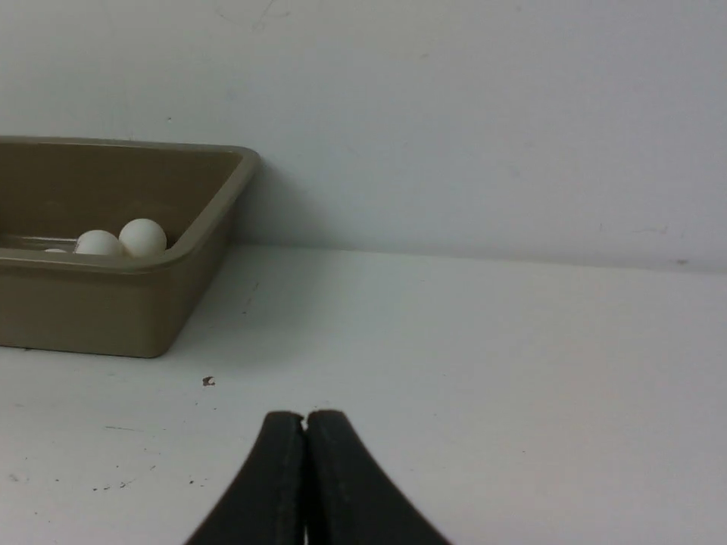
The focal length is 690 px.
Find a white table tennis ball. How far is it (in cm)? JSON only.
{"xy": [141, 235], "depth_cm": 57.8}
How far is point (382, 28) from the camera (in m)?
0.529
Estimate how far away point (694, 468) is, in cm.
37.7
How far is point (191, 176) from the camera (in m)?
0.601
